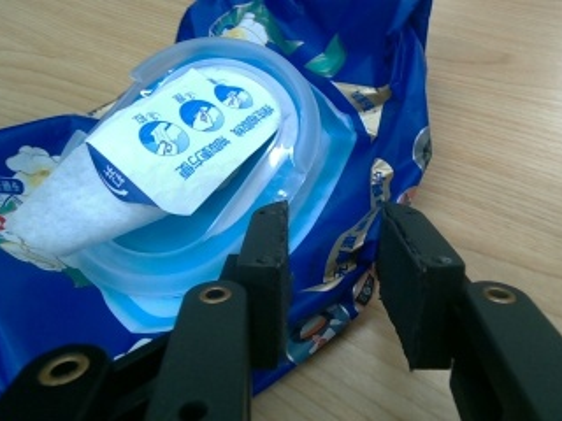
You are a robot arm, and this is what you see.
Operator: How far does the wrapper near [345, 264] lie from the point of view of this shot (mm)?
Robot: 97 mm
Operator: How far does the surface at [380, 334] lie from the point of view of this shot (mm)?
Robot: 112 mm
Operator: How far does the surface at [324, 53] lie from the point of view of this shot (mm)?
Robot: 156 mm
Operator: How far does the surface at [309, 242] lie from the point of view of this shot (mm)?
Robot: 99 mm
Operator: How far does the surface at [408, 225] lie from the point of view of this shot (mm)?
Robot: 84 mm
